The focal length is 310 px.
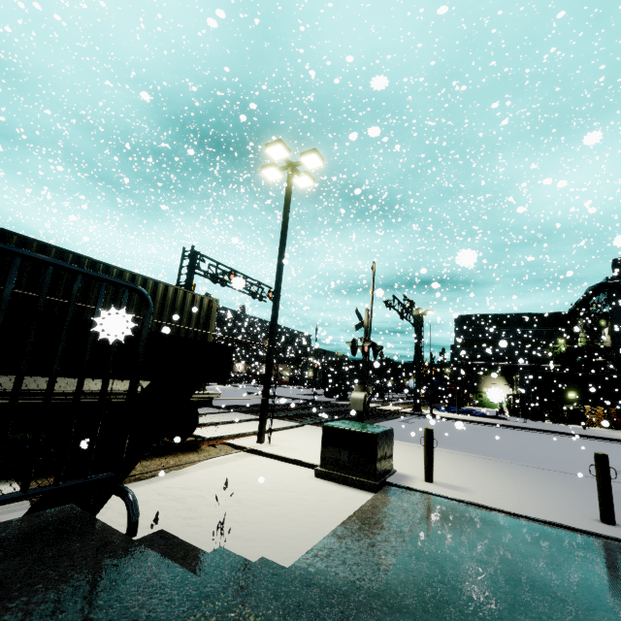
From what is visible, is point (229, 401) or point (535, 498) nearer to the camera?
point (535, 498)

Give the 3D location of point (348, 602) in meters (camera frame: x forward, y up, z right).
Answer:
(2.04, -1.92, 0.25)

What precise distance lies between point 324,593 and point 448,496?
5277 millimetres

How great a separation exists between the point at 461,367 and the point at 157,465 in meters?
52.2

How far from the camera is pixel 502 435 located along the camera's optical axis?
18734 mm

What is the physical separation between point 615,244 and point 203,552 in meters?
5.15

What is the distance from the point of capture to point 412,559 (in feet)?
13.0

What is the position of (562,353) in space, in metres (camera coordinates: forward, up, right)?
(37.94, -5.28, 30.76)

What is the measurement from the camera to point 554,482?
7.98 m

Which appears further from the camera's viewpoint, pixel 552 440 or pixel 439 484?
pixel 552 440

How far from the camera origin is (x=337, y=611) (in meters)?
1.60

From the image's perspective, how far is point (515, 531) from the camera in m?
5.04

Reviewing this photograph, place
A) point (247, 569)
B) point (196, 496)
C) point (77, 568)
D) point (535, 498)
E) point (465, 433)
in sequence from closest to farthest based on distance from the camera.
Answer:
point (77, 568) → point (247, 569) → point (196, 496) → point (535, 498) → point (465, 433)

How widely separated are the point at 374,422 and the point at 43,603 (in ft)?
65.3

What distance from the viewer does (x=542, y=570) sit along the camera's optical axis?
3.97 m

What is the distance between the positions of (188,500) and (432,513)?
425 cm

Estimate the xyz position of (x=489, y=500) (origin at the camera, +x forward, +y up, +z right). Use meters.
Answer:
(6.23, -3.81, 3.59)

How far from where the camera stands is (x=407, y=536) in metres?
4.56

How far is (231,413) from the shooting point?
15.7m

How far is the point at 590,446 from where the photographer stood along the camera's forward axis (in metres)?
17.1

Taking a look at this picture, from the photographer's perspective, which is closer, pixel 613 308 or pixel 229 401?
pixel 229 401

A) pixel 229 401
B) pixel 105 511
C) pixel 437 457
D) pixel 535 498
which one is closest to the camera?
pixel 105 511

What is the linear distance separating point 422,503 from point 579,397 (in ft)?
118
